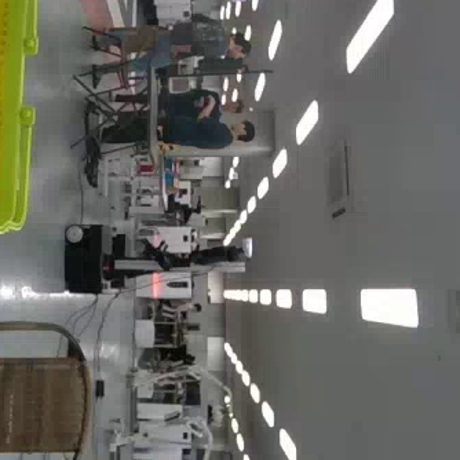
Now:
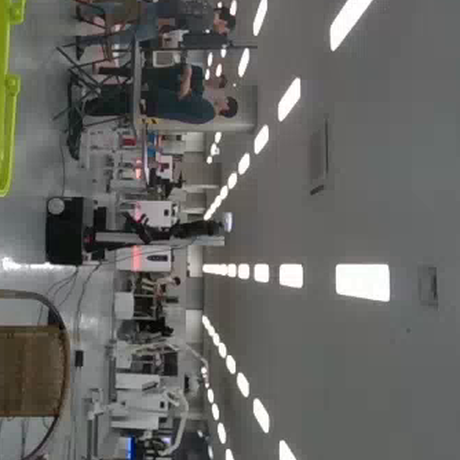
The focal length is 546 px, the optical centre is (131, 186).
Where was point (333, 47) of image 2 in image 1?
[350, 69]
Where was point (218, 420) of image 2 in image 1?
[243, 452]
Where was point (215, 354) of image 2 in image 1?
[238, 383]
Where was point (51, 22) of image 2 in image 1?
[67, 52]
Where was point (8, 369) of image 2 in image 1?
[28, 403]
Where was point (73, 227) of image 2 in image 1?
[92, 255]
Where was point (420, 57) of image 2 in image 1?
[440, 77]
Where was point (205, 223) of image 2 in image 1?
[225, 249]
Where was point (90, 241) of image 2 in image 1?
[109, 269]
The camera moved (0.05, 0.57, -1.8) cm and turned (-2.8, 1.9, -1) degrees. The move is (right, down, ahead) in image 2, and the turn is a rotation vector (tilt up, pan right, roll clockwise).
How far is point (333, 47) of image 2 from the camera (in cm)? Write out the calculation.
Match in image 1: (350, 69)
Lens distortion: small
Without the rotation = (350, 69) rotated by (2.8, -1.9, 1) degrees = (334, 46)
Disparity in x = 334 - 333 = 1 px, too small to triangulate
Estimated depth: about 521.3 cm
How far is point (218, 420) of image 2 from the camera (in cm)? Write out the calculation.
Match in image 1: (243, 452)
Lens distortion: small
Without the rotation = (243, 452) rotated by (2.8, -1.9, 1) degrees = (218, 420)
Disparity in x = 218 - 218 = 0 px, too small to triangulate
Estimated depth: about 823.7 cm
